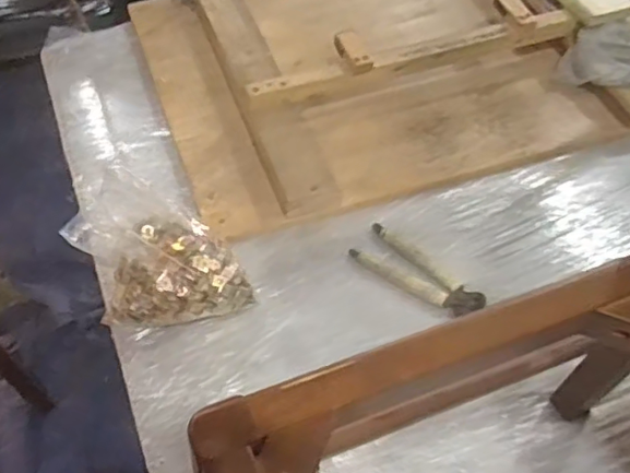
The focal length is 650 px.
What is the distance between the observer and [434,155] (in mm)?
1075

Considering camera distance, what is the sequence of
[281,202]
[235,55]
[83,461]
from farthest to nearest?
[83,461] → [235,55] → [281,202]

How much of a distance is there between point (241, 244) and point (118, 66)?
471 millimetres

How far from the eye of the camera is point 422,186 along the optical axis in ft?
3.423

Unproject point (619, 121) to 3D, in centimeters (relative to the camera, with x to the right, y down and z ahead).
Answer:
(48.4, -18.2, 111.5)

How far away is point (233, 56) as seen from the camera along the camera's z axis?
3.720ft

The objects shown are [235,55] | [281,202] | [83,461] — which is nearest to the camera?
[281,202]

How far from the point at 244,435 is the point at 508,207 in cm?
75.3

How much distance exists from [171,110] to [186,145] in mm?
83

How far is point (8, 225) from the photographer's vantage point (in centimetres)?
180.8

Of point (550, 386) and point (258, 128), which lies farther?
point (258, 128)

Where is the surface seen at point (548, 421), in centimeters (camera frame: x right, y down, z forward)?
(29.1, 23.5, 84.5)

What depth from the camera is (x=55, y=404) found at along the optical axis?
1531 mm

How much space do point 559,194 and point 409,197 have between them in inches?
9.02

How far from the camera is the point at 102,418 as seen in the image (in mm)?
1496

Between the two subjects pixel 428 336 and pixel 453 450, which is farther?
pixel 453 450

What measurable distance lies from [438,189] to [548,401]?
0.356 meters

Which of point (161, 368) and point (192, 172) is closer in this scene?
point (161, 368)

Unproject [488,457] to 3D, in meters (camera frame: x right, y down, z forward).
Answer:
(0.210, 0.273, 0.813)

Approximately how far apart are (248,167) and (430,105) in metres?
0.340

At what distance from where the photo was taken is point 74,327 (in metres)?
1.612

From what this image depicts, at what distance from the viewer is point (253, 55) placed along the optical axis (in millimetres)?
1145

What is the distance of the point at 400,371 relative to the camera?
1.370ft
